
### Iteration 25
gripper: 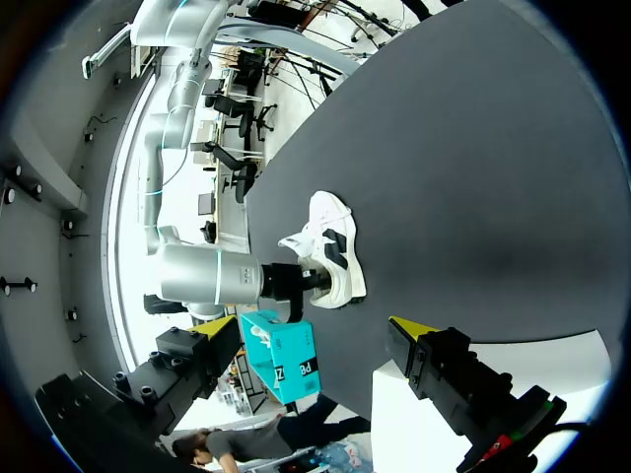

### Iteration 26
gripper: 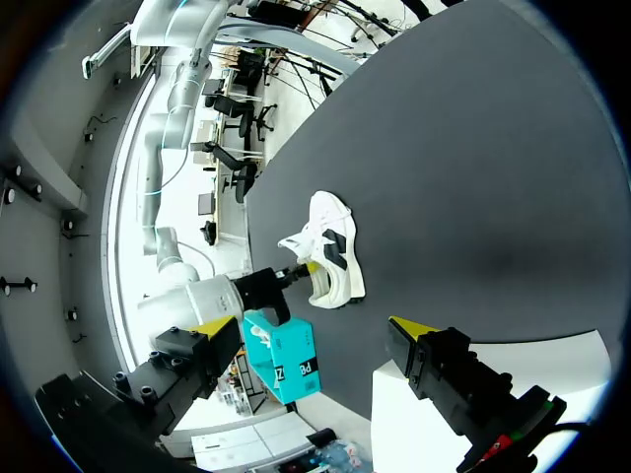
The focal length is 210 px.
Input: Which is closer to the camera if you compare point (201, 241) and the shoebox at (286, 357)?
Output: The shoebox at (286, 357)
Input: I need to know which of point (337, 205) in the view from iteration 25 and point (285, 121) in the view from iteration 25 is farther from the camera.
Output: Point (285, 121) in the view from iteration 25
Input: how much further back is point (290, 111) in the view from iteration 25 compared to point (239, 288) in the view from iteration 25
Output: 201.2cm
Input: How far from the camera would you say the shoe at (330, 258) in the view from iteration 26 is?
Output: 44.0cm
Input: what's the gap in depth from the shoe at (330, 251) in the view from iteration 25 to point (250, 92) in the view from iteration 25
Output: 344.4cm
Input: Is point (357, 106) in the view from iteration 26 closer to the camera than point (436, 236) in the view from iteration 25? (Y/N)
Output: N
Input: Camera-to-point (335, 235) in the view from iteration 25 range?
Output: 46.1cm
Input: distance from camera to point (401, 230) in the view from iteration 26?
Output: 37.8cm
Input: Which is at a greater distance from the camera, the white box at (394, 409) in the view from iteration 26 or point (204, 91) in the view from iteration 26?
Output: Point (204, 91) in the view from iteration 26
